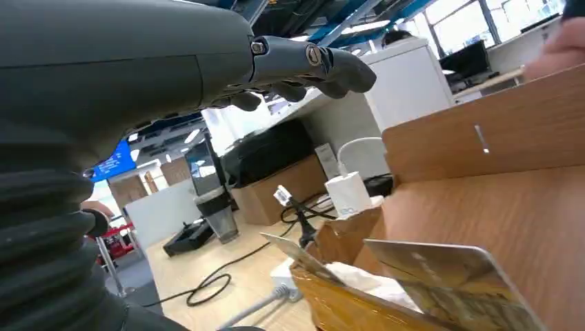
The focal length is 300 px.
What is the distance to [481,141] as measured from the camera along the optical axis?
0.756ft

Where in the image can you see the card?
[448,283]

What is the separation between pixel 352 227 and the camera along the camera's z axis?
11.34 inches

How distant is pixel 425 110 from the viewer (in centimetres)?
52.5
